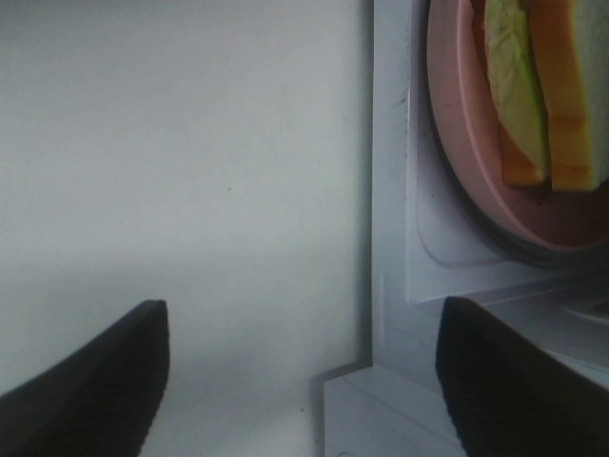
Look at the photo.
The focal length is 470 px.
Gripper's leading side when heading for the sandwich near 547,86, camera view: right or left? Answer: right
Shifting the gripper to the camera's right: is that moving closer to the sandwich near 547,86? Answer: yes
